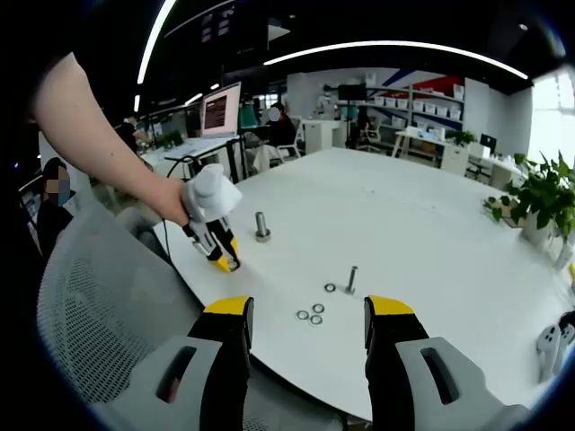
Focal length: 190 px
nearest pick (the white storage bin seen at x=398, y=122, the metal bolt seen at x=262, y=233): the metal bolt
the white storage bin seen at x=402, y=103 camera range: 4.025 meters
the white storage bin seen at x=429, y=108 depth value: 3.541 meters
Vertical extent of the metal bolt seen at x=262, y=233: 0.066 meters
